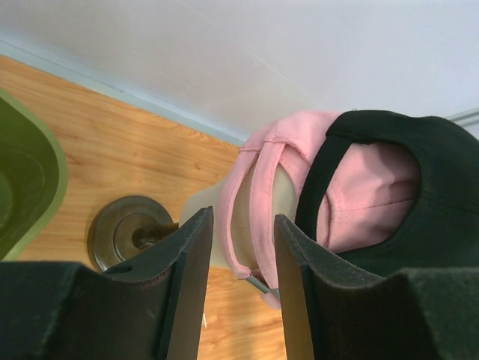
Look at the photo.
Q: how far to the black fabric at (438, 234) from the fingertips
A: About 11.1 cm from the black fabric at (438, 234).
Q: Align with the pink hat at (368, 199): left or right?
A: That's right.
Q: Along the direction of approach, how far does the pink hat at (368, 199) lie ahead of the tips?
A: It's 2.9 cm.
